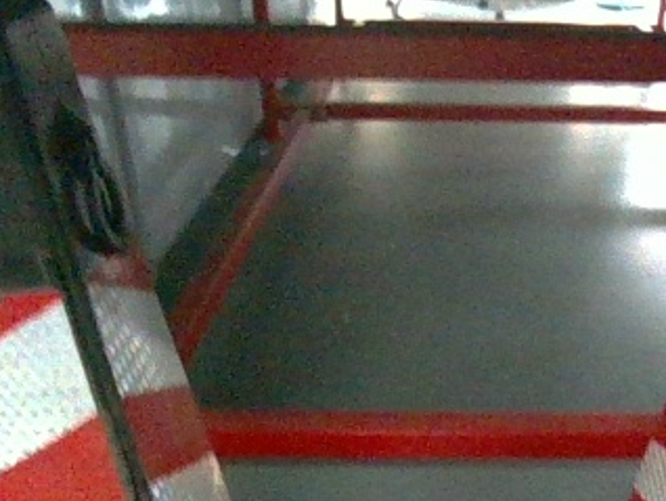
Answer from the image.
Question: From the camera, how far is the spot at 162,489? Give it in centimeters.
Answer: 51.1 cm.

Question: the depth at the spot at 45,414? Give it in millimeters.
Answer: 476 mm.

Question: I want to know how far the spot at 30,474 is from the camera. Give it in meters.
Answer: 0.485 m.

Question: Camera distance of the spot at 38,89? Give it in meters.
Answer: 0.453 m.

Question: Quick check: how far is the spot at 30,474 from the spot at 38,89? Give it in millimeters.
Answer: 204 mm.

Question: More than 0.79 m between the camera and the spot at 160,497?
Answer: No.

